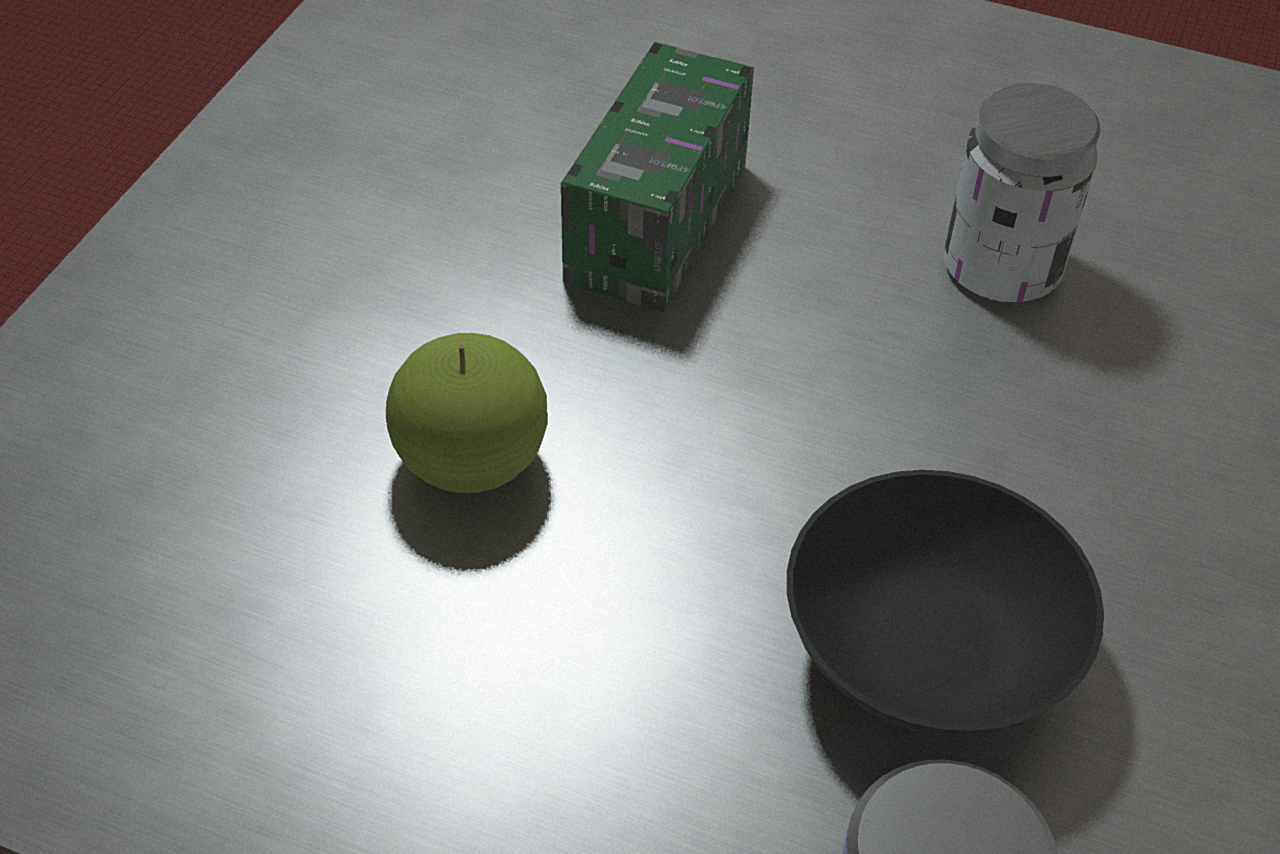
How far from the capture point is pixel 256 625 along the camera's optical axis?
75.9 cm

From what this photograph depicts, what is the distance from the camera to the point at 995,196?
85.2 cm

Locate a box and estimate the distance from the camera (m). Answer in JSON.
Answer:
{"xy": [655, 176], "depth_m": 0.859}

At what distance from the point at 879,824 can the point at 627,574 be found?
18.2 centimetres

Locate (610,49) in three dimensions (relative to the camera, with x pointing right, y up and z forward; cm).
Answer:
(-1.9, 24.2, 105.2)

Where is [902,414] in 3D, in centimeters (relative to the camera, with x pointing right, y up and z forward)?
(13.6, 0.7, 85.2)

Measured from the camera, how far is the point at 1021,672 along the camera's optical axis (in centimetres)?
74.1

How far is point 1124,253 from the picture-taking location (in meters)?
0.94

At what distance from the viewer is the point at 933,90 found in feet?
3.38

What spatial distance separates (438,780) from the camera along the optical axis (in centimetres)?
70.9

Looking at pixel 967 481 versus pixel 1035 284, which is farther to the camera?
pixel 1035 284

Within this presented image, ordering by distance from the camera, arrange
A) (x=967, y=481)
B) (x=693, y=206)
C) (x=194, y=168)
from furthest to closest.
(x=194, y=168) → (x=693, y=206) → (x=967, y=481)

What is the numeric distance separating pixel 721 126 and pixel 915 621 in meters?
0.30

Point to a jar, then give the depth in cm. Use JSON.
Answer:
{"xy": [1021, 192], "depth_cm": 84.2}

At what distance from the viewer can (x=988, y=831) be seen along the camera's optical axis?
2.164 ft

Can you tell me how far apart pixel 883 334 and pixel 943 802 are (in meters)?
0.30

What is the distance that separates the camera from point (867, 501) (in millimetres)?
772

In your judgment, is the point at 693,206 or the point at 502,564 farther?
the point at 693,206

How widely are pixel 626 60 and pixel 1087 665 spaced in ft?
1.70
